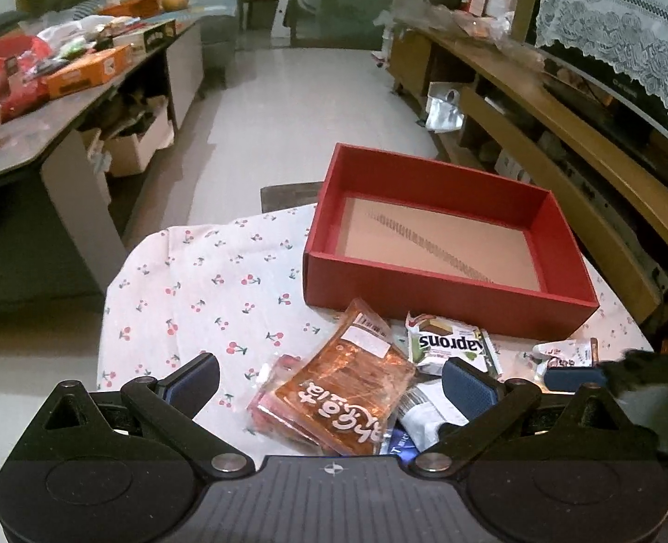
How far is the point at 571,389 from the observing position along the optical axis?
18.7cm

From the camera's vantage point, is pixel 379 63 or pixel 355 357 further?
pixel 379 63

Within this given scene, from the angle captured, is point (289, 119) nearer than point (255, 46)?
Yes

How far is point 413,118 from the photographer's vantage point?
51.46 inches

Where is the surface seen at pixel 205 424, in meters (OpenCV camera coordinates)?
(-0.098, 0.116, 0.233)

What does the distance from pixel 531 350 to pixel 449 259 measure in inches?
5.31

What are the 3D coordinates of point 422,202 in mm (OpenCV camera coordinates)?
(111, -87, 422)

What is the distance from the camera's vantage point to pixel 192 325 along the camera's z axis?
29.0cm

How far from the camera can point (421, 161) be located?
1.251 feet

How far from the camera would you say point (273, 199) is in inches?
18.05

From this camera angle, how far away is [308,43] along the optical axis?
2.135 meters

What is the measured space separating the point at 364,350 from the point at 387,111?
52.19 inches

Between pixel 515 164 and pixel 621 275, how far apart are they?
444mm

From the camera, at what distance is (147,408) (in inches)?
2.94

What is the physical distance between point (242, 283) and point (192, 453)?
0.897 feet

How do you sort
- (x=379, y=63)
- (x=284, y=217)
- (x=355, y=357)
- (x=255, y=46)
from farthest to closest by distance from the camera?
(x=255, y=46) > (x=379, y=63) > (x=284, y=217) > (x=355, y=357)

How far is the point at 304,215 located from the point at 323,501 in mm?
363

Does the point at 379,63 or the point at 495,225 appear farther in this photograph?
the point at 379,63

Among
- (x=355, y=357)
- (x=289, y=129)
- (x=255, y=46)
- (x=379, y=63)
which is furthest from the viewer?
(x=255, y=46)

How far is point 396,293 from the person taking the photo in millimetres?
285

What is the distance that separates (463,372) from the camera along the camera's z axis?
4.50 inches

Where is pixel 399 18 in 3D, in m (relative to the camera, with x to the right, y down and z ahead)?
(0.285, -1.106, 1.199)

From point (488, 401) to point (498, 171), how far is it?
86.7 cm
